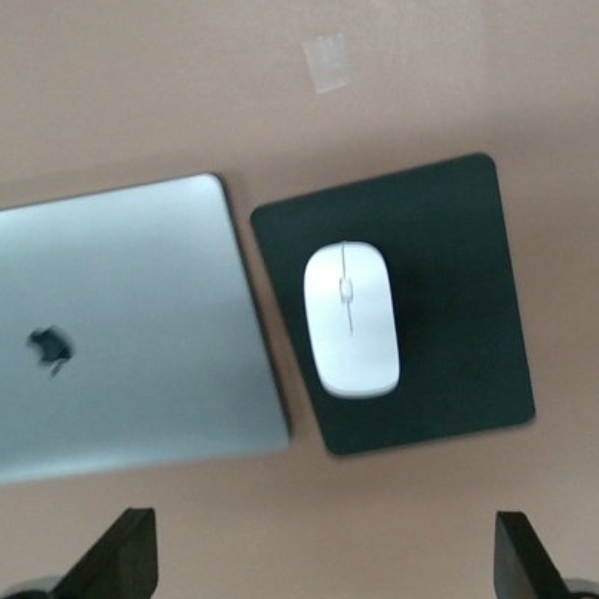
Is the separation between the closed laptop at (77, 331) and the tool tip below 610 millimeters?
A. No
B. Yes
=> B
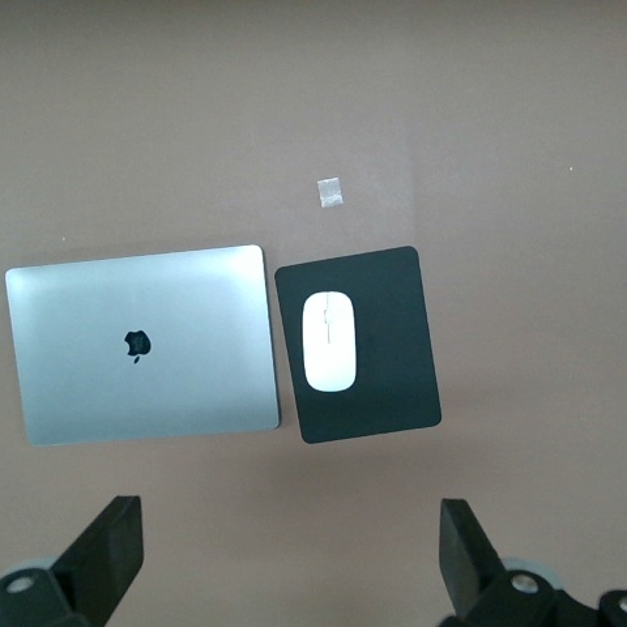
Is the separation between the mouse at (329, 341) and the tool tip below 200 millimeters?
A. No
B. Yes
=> A
